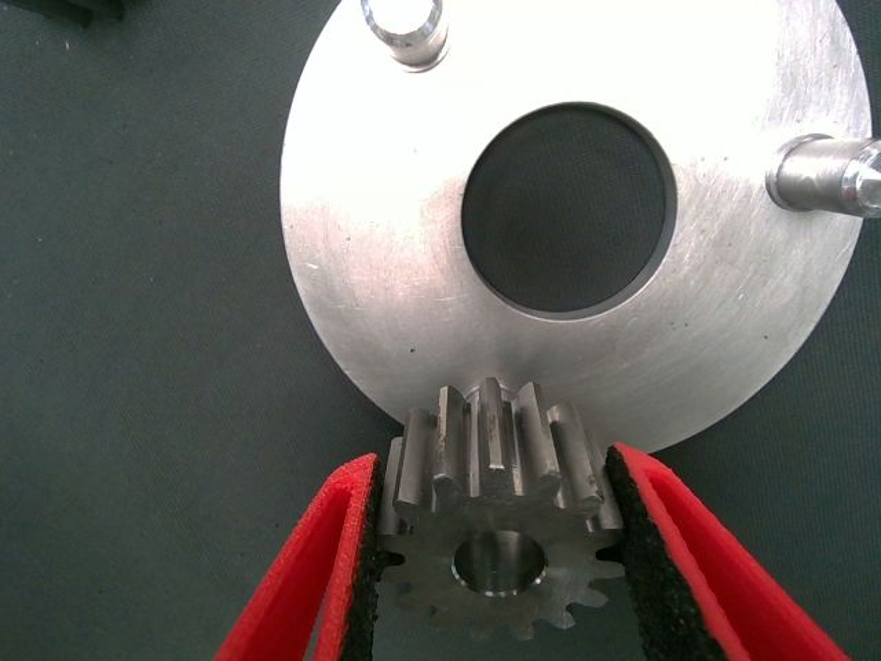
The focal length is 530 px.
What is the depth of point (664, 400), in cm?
13.8
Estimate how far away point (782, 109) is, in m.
0.114
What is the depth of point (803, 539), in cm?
15.6
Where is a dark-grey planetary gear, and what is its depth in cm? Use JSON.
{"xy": [500, 510], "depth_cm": 8.1}
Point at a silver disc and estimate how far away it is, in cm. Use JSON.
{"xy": [723, 79], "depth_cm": 11.3}
